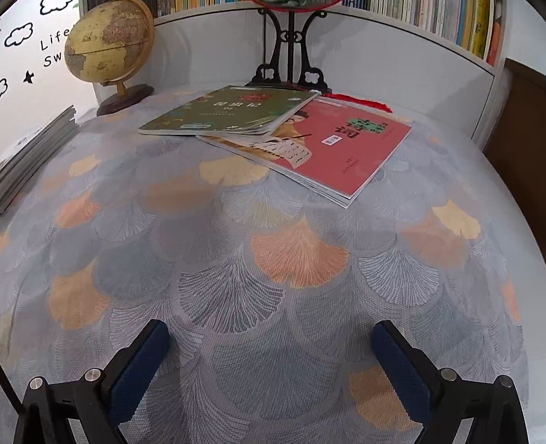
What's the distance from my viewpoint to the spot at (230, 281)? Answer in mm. About 119 millimetres.
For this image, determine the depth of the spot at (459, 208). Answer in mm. About 173 millimetres.
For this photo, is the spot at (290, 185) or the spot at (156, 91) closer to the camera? The spot at (290, 185).
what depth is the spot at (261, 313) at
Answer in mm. About 108 millimetres.
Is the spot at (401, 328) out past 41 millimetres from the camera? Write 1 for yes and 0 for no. 1
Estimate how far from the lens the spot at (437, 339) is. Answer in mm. About 96 millimetres.
